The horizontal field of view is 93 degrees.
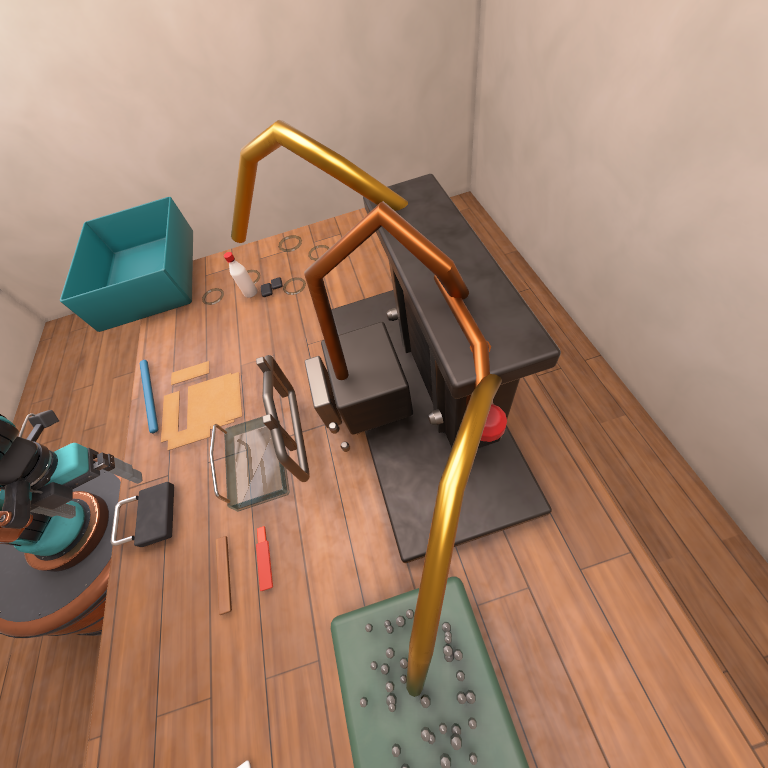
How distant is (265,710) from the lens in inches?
27.12

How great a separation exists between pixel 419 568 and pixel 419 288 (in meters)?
0.578

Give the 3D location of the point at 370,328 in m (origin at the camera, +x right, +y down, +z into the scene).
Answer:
(-0.032, -0.131, 0.863)

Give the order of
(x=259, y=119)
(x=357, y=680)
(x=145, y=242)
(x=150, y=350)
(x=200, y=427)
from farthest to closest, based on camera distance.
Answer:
(x=259, y=119), (x=145, y=242), (x=150, y=350), (x=200, y=427), (x=357, y=680)

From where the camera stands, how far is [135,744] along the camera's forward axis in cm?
69.0

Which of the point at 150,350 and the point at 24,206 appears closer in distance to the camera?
the point at 150,350

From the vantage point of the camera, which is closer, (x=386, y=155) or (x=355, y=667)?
(x=355, y=667)

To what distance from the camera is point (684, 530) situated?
1.413 meters

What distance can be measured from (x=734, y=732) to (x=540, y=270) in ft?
6.715

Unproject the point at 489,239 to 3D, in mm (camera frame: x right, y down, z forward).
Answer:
(711, -974, 2459)

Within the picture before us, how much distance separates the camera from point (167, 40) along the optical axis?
1719mm

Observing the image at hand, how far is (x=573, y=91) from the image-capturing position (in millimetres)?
1507

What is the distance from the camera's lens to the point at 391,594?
76.0cm

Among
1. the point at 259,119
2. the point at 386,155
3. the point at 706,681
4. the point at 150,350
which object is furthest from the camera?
the point at 386,155

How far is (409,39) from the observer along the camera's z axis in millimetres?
1962

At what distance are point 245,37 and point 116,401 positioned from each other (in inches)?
80.93

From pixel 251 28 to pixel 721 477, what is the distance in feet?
9.389

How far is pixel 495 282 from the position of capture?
58.4cm

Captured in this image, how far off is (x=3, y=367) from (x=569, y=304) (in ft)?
11.146

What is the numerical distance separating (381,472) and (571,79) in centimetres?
176.9

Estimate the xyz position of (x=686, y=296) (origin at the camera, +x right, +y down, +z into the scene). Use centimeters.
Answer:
(108.0, -31.2, 130.3)

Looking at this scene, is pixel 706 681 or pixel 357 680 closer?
pixel 357 680

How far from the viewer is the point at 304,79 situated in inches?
77.71
